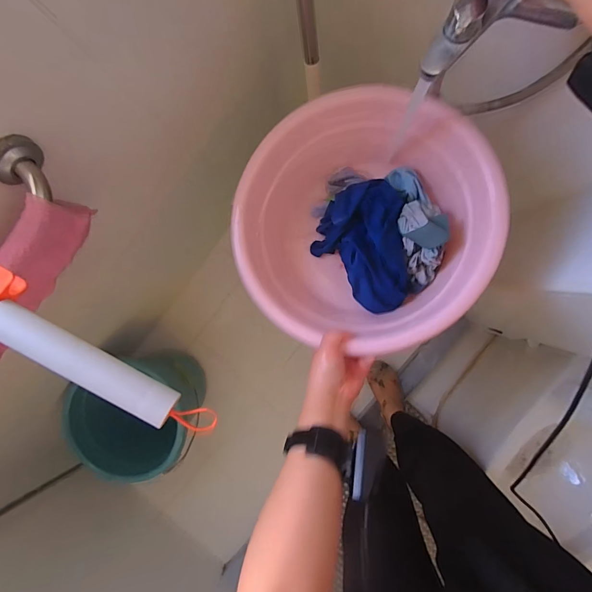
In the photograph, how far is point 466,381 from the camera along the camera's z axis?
1114mm

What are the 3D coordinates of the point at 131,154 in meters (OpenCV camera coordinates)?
(-0.323, -0.278, 0.700)

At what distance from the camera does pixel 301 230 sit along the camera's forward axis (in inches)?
23.03

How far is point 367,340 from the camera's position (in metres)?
0.454

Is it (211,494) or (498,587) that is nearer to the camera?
(498,587)

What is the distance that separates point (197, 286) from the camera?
1137 mm

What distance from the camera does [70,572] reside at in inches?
37.81

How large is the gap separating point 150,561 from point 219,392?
53.2 centimetres

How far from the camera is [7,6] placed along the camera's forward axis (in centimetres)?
45.2

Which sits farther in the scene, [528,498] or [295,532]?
[528,498]

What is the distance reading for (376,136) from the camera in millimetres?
536

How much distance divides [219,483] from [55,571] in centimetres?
46.8

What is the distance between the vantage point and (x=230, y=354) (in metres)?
1.257

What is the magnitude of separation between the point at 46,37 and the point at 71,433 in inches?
37.44

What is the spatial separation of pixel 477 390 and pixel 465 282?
78.8 centimetres

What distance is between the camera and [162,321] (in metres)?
1.175

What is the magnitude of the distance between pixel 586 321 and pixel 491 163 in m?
0.481

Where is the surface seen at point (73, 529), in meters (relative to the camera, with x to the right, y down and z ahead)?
(-0.640, 0.672, 1.026)

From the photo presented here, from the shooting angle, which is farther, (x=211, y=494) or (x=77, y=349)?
(x=211, y=494)

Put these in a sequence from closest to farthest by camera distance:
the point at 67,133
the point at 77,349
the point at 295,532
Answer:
1. the point at 77,349
2. the point at 295,532
3. the point at 67,133

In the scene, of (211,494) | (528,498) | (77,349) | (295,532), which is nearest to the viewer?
(77,349)

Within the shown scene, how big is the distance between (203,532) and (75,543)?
1.204 ft

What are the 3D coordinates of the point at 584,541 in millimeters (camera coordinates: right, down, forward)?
(654, 557, 807)
